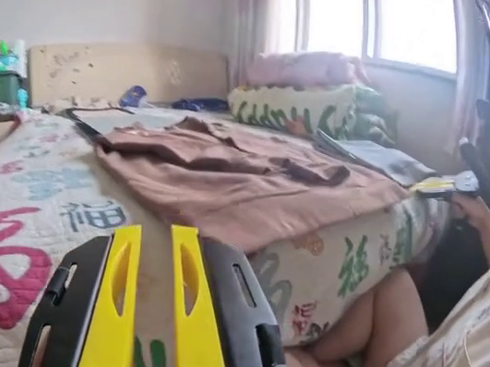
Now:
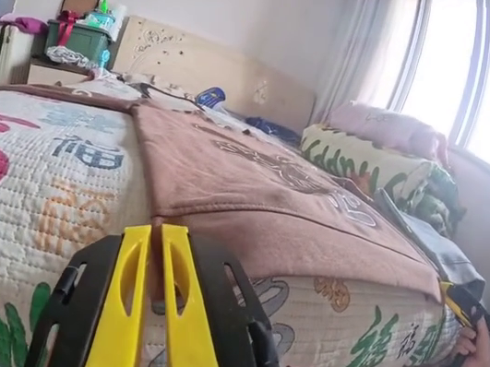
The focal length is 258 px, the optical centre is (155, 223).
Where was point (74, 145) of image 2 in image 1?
[79, 214]
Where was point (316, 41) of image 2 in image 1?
[210, 8]
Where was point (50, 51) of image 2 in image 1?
out of view
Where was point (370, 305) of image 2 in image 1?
[340, 240]
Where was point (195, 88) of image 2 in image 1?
[115, 94]
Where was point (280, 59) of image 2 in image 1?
[183, 37]
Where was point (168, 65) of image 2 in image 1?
[83, 81]
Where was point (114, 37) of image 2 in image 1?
[23, 73]
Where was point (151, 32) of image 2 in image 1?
[56, 56]
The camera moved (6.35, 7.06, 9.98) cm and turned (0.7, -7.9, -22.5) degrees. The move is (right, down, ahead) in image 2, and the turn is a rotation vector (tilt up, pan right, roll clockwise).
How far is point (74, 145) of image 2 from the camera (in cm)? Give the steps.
Same point in image 1: (79, 214)
Lens distortion: too large to triangulate
Estimated depth ≈ 35.5 cm
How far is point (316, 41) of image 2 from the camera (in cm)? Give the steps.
Same point in image 1: (210, 8)
Lens distortion: too large to triangulate
Estimated depth ≈ 244.5 cm
